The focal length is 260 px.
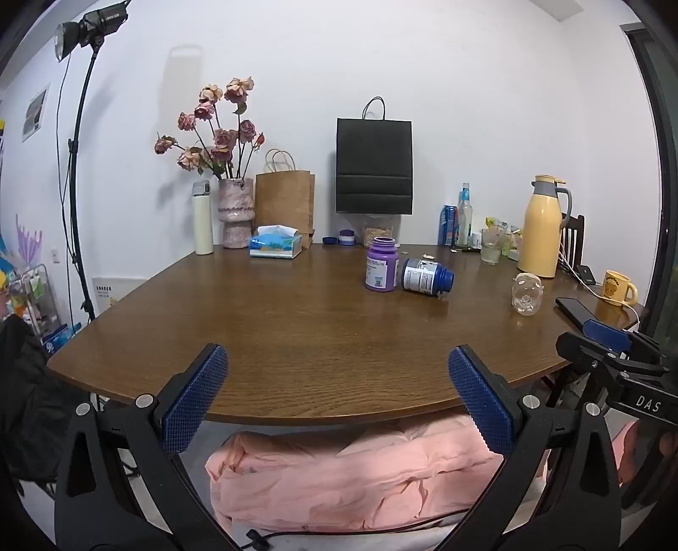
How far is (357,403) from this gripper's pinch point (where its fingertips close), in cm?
13.0

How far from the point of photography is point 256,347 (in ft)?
1.002

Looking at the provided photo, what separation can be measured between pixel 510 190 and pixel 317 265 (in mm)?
954

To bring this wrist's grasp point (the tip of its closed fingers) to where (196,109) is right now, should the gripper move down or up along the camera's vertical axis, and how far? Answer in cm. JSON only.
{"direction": "up", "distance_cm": 48.4}

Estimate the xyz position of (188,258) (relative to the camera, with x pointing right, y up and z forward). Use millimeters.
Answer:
(-447, 34, 702)

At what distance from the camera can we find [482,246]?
2.456 feet

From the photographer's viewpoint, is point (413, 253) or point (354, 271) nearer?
point (354, 271)

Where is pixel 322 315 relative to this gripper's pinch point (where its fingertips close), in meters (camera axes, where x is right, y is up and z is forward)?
(-0.021, -0.035, 0.269)

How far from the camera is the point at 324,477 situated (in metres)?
0.191

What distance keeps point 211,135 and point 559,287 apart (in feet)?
4.042

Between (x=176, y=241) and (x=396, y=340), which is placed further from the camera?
(x=176, y=241)

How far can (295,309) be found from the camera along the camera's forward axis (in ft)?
1.362

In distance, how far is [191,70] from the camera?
2.279 feet

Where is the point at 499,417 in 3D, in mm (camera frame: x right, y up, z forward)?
(50, -46, 59)

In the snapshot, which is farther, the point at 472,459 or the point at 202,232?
the point at 202,232

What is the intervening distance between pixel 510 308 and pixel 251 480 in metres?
0.500

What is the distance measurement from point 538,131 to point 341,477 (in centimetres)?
150.5

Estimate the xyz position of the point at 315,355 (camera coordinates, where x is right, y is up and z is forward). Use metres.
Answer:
(-0.024, -0.101, 0.296)

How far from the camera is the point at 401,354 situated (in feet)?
0.981

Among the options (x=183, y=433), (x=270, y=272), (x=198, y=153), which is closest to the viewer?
(x=183, y=433)

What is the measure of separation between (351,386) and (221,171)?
2.487 feet

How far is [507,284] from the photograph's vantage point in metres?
0.554

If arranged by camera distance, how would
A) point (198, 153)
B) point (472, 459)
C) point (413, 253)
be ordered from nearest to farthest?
1. point (472, 459)
2. point (198, 153)
3. point (413, 253)

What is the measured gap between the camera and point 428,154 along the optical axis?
2.927 feet

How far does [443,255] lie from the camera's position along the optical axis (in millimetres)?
823

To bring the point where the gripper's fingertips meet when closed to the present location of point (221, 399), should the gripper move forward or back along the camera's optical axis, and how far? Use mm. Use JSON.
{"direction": "forward", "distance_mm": 82}

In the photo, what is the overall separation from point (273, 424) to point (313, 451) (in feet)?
0.470
